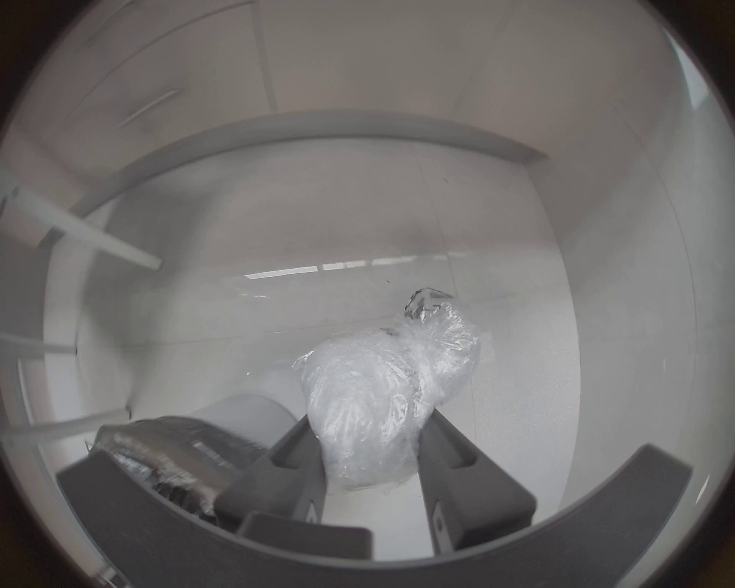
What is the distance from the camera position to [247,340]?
1.015ft

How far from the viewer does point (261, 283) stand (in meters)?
0.33

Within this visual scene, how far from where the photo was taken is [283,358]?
1.034ft

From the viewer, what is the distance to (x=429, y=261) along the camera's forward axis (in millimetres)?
390

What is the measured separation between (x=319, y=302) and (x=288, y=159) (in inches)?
13.47

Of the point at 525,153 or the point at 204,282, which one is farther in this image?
the point at 525,153

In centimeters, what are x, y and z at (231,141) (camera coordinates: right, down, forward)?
(-33.3, -37.2, 34.7)

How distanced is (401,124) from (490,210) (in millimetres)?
320

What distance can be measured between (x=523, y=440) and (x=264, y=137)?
3.277 feet

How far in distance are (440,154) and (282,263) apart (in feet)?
1.63

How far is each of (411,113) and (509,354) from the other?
0.58 m

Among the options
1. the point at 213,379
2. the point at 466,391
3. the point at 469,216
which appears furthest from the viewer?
the point at 469,216

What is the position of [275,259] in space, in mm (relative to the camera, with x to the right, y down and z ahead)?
(-170, -63, 341)

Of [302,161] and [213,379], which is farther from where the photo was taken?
[302,161]

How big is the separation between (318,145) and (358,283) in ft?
1.17

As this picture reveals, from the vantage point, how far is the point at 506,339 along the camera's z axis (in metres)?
0.39

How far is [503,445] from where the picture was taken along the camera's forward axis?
345 mm

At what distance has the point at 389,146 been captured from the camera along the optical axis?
0.43 meters

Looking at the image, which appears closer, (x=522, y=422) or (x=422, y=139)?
(x=522, y=422)

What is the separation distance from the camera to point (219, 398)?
11.04 inches

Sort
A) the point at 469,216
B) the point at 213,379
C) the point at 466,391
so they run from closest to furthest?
the point at 213,379 → the point at 466,391 → the point at 469,216

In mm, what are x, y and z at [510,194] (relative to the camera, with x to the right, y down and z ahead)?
(434, -302, 482)

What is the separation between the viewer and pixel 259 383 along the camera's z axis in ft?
0.98
